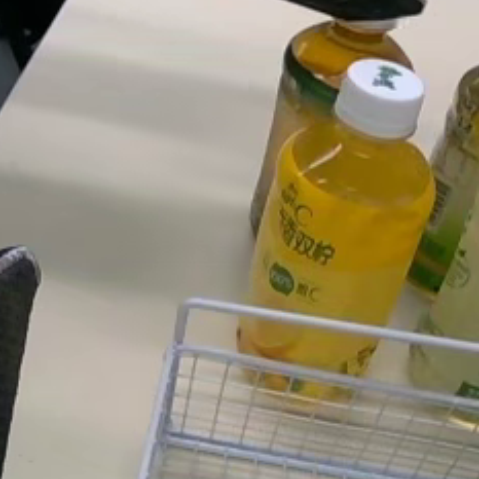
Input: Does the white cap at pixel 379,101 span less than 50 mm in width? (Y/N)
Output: Y
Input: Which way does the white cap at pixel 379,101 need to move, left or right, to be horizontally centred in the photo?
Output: left
